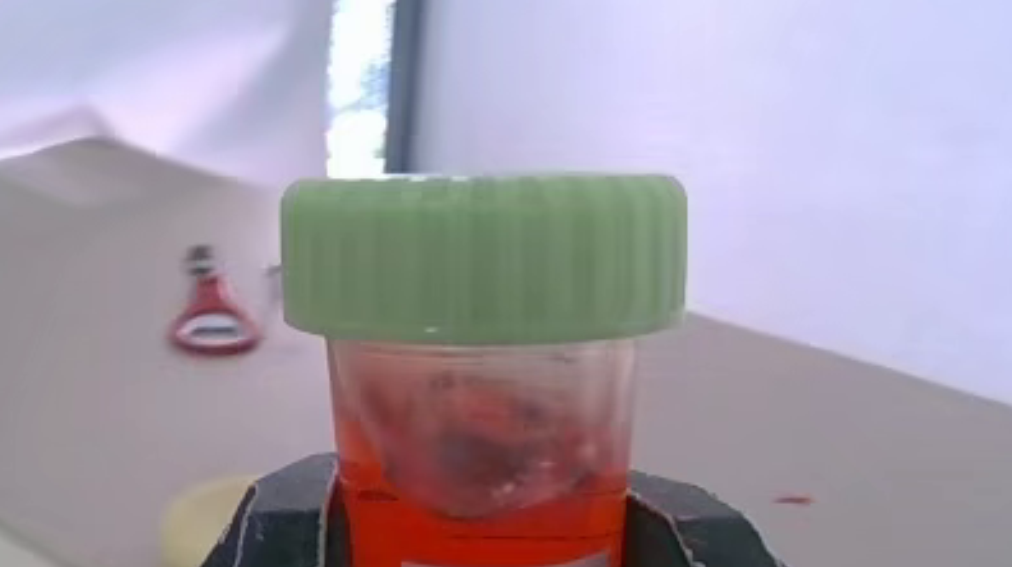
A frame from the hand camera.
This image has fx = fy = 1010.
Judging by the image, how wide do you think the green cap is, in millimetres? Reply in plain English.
Maybe 12 millimetres.
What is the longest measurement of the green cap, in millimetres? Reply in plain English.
close to 32 millimetres
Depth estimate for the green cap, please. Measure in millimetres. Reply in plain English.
Approximately 73 millimetres.
